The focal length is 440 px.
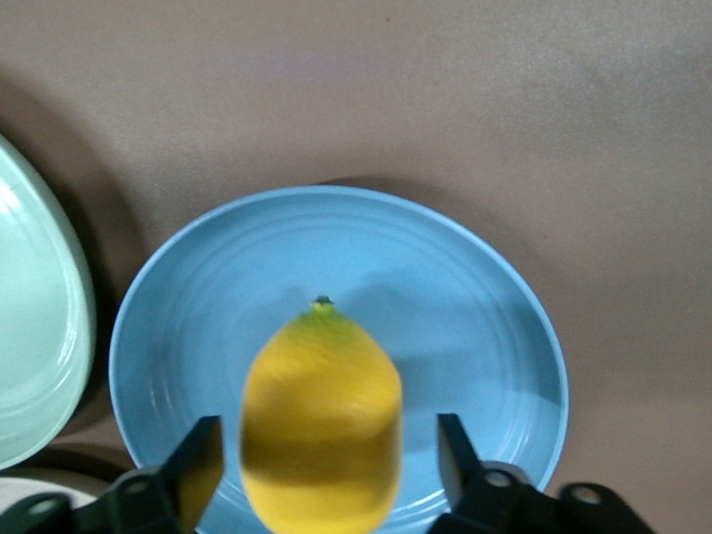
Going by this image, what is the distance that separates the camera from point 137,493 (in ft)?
0.345

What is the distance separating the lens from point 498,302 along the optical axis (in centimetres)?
16.7

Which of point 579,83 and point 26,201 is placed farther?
point 26,201

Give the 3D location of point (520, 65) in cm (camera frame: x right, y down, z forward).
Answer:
(6.0, -7.3, 15.6)

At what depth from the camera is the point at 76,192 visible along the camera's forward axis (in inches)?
7.49

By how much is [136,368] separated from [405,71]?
16.5 centimetres

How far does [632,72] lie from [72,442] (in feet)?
1.029

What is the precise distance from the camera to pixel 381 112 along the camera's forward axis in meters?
0.166

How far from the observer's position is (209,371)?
19.7 centimetres

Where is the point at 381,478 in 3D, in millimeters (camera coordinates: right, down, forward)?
(9, 73, 149)

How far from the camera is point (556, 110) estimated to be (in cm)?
15.9

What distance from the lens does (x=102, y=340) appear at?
211mm

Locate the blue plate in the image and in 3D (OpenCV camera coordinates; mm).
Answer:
[445, 279], at (35, 5, 169)

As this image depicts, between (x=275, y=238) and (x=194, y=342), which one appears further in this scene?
(x=194, y=342)

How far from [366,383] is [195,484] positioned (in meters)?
0.060

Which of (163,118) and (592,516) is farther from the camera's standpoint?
(163,118)

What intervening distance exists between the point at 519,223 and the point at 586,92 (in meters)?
0.053

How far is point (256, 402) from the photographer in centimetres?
15.2
